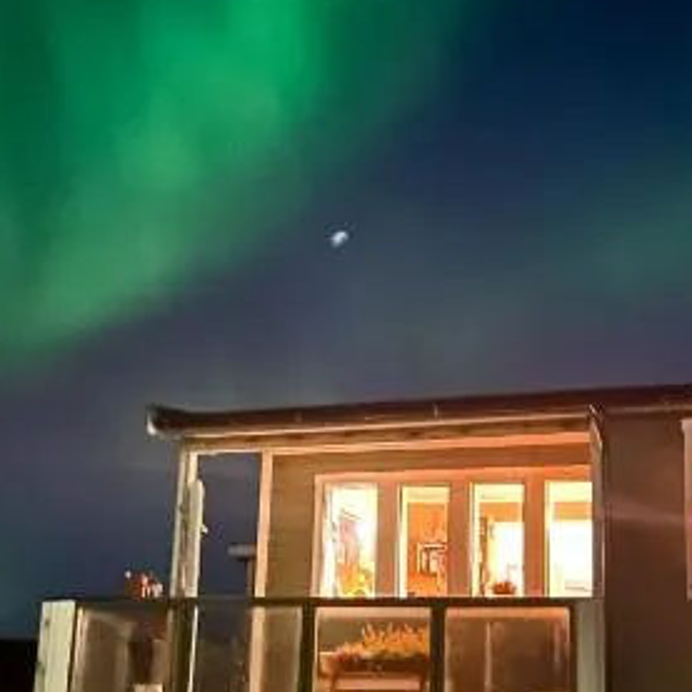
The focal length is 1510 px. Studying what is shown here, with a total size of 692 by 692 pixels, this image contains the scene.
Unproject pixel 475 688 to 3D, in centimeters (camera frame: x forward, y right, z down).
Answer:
(1397, 120, 318)

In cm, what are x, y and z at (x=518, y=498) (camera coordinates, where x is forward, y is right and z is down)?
(1659, 189, 168)

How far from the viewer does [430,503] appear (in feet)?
55.5

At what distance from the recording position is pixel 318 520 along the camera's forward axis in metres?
16.9

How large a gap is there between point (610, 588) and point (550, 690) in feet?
3.71

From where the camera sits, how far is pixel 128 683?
15221mm

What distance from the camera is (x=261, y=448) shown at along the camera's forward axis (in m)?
16.6

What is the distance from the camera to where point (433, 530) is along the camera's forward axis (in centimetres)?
1690

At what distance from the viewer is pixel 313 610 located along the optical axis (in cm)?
1433

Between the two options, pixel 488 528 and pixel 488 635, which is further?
pixel 488 528

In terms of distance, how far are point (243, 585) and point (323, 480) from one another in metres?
4.99

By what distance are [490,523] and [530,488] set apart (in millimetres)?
649

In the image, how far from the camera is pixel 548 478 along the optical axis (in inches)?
645

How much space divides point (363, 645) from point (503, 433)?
2585mm

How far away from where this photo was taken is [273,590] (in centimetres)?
1676

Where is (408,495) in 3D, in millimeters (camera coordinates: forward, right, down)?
(16922, 700, 1683)

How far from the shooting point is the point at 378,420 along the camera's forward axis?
15.5 m

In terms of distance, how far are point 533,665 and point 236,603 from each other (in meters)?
2.94

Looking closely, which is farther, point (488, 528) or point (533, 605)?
point (488, 528)

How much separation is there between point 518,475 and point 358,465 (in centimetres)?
179
